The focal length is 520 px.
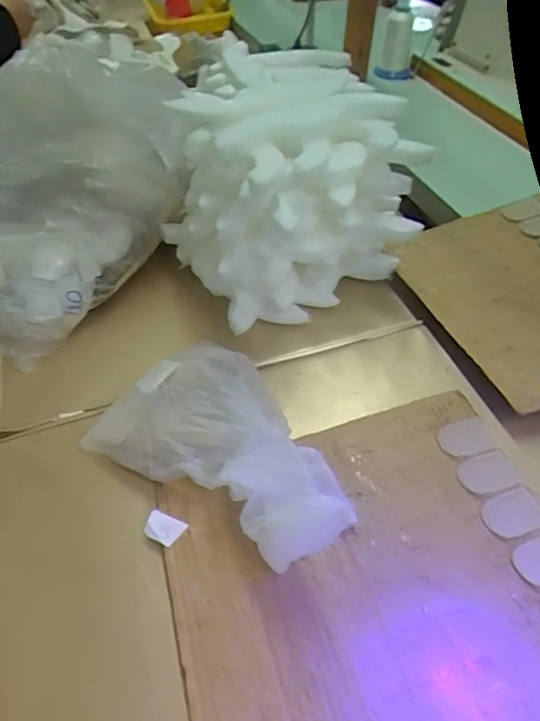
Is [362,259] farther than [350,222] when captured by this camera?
Yes

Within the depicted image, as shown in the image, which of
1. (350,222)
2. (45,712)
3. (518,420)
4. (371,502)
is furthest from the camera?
(350,222)

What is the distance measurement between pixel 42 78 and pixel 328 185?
0.26m

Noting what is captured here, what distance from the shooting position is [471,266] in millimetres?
577

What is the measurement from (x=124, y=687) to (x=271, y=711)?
100 millimetres

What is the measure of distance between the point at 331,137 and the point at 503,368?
0.27 m

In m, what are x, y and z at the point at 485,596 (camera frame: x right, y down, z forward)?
(0.151, 0.165, 0.360)

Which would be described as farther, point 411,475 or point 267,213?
point 267,213

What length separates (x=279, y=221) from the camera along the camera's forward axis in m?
0.45

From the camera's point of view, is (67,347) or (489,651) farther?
(67,347)

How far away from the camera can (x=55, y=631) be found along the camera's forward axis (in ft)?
1.19

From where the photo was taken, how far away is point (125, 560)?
392mm

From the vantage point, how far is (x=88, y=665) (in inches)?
13.75

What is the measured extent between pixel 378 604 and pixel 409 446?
134 mm

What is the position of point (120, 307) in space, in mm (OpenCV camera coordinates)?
(-167, -58, 573)

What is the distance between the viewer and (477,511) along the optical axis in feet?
1.31

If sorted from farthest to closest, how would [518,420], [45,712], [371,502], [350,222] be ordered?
[350,222] → [518,420] → [371,502] → [45,712]

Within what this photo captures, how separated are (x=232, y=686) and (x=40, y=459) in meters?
0.24

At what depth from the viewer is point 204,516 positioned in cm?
40.2

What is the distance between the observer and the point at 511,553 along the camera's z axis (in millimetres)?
379

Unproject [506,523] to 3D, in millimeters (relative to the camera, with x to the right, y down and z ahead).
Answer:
(180, 124, 393)

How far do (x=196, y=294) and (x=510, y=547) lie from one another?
387 mm

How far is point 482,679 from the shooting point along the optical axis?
32.5 cm
